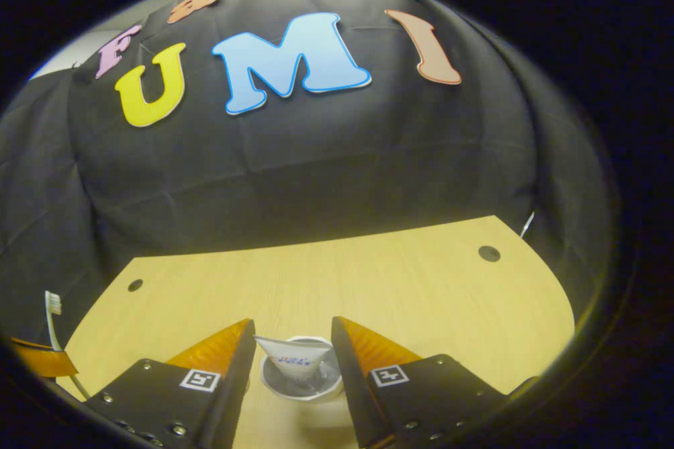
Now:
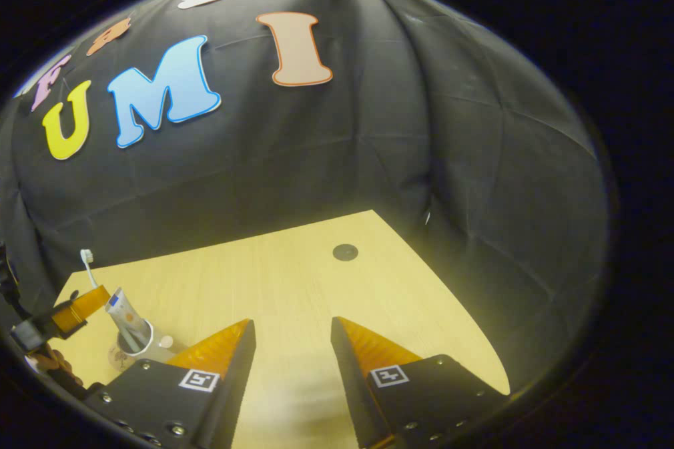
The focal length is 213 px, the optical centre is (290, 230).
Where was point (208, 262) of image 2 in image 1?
[343, 257]
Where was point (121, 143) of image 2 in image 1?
[232, 109]
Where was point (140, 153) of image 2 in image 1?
[258, 122]
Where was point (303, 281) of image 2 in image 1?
[461, 283]
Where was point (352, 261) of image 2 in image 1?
[496, 263]
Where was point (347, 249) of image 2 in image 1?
[489, 251]
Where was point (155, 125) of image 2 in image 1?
[284, 91]
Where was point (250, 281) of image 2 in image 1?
[406, 281]
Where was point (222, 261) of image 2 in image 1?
[361, 257]
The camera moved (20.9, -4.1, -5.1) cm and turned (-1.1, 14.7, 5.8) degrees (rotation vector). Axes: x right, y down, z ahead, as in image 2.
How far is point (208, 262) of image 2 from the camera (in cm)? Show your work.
Same point in image 1: (343, 257)
Lens distortion: too large to triangulate
Estimated depth ≈ 50.5 cm
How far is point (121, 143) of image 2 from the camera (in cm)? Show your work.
Same point in image 1: (232, 109)
Lens distortion: too large to triangulate
Estimated depth ≈ 41.5 cm
